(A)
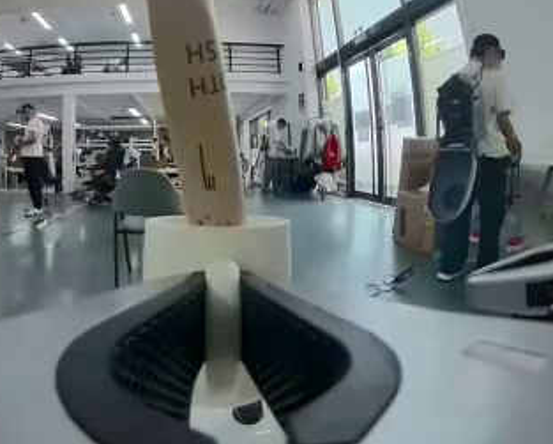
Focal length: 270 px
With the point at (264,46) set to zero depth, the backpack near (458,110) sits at -14.7 ft.
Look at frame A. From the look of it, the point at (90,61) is 15.0 ft from the camera.
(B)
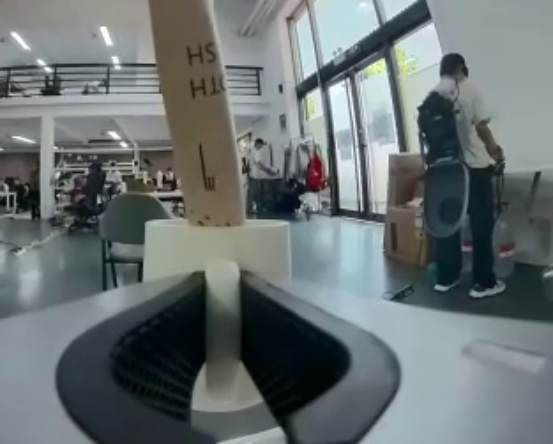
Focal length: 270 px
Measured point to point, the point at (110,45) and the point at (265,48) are 15.3 ft apart.
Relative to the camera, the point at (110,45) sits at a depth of 18.1 ft.
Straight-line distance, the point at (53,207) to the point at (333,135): 19.7 ft.
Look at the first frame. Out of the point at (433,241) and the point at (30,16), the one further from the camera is the point at (30,16).
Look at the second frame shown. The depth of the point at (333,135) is 15.5 ft.
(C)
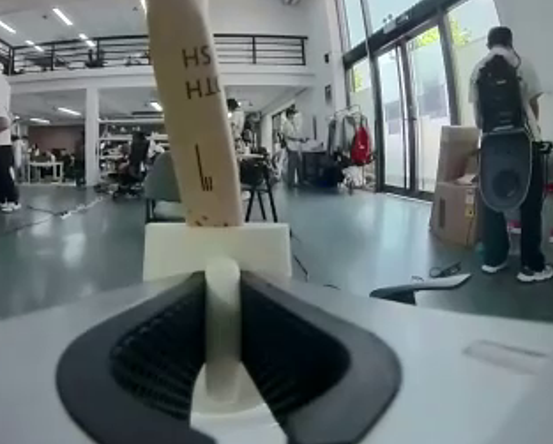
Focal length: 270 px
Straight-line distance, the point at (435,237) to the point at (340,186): 10.6 ft.
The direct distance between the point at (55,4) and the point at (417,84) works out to 27.0 ft.
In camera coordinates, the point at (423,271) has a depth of 5.8 ft.
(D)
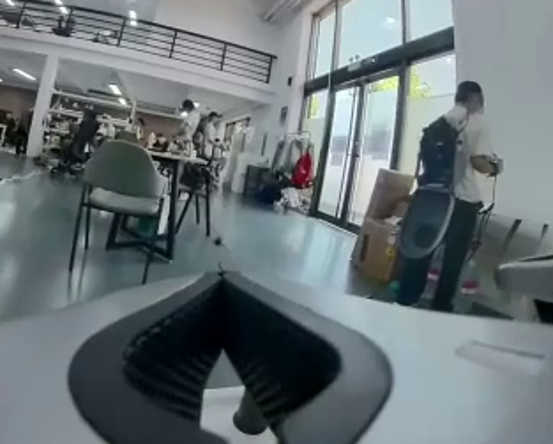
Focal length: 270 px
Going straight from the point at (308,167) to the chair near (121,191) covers 12.3 ft.
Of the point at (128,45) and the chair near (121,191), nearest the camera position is the chair near (121,191).
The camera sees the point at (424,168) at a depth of 5.5 ft.
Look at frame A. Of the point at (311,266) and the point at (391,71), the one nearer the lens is the point at (311,266).
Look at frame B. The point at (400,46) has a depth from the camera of 10.1 ft.
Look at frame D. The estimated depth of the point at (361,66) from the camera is 12.8 ft.
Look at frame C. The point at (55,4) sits 11.9 ft from the camera.
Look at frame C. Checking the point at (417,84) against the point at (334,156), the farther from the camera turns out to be the point at (334,156).
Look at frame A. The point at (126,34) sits 18.8 ft from the camera.
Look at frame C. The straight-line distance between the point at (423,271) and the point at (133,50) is 22.9 ft.
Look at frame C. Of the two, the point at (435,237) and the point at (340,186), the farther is the point at (340,186).
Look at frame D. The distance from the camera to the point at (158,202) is 4.8 ft.
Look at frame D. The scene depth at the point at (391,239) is 7.7 ft.
